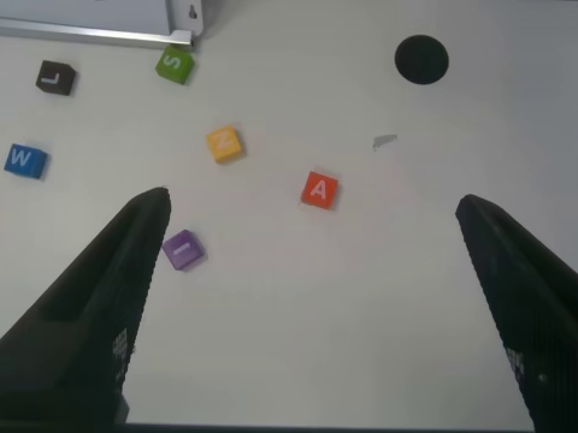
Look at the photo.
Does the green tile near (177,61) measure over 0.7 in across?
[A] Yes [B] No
A
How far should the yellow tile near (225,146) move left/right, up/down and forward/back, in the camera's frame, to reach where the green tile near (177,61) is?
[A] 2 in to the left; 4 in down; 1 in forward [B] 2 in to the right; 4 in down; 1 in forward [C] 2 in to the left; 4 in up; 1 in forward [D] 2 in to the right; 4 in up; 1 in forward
C
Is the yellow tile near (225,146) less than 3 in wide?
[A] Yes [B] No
A
